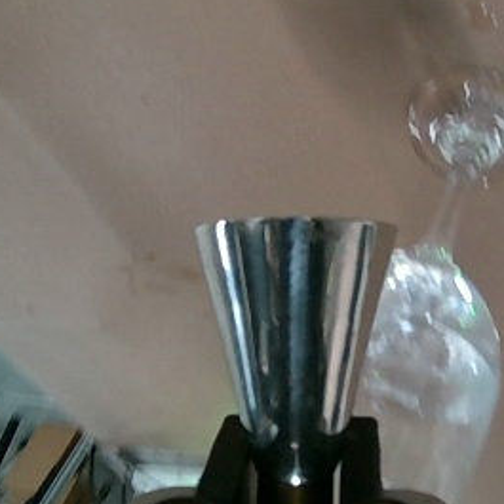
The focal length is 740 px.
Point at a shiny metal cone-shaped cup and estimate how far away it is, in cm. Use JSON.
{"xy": [293, 282], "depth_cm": 13.0}
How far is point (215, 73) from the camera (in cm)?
39.2
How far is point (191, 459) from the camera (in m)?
0.828
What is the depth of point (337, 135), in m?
0.394
